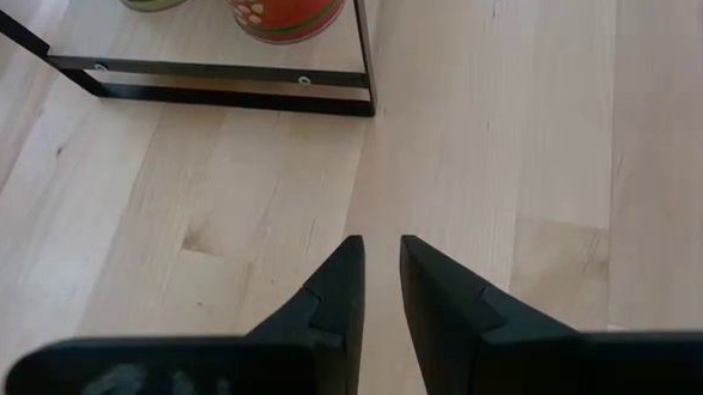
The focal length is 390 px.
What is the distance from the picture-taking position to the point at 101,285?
0.756ft

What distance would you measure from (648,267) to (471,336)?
0.630 ft

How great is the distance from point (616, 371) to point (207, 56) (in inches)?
8.98

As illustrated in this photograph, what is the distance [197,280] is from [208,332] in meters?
0.03

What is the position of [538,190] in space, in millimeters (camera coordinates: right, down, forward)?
(105, -4, 216)

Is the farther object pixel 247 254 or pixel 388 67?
pixel 388 67

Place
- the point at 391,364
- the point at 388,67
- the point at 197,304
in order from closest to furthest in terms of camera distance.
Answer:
the point at 391,364 < the point at 197,304 < the point at 388,67

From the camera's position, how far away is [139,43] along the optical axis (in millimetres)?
223

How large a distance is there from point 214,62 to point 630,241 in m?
0.24

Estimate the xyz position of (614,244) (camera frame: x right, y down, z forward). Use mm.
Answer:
(139, 25, 204)

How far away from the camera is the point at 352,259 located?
8.9 cm

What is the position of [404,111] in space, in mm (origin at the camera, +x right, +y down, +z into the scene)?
(33, -53, 240)

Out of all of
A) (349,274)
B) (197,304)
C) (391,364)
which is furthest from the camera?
(197,304)

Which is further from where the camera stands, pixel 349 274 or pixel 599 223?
pixel 599 223

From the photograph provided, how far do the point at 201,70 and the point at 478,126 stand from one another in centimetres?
16.4

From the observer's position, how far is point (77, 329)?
22.4 cm

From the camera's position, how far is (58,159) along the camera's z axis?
26.0 cm

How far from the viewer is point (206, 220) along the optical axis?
0.23m

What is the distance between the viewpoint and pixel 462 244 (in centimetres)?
21.3

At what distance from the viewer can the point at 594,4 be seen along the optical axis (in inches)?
9.69

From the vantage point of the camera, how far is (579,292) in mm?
199

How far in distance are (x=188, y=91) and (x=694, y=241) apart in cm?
30.4

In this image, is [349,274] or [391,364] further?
[391,364]
